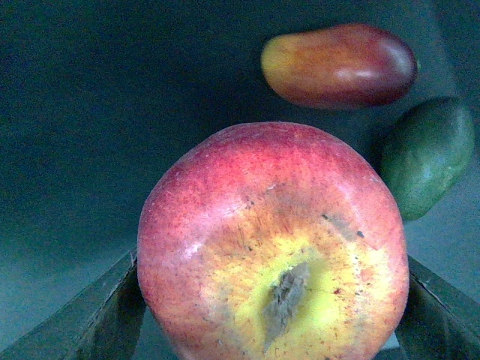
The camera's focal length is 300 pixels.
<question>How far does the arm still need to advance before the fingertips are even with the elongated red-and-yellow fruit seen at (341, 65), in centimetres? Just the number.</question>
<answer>15.9</answer>
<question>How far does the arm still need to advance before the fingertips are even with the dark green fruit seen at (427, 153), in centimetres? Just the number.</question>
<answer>12.0</answer>
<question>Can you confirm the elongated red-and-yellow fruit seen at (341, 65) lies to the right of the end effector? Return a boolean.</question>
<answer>true</answer>
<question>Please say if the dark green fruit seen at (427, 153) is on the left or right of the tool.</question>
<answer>right</answer>
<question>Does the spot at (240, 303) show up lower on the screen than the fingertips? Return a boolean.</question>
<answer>true</answer>
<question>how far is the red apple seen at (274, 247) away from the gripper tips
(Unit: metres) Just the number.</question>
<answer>0.037</answer>
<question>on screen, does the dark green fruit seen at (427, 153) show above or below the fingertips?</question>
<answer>above</answer>
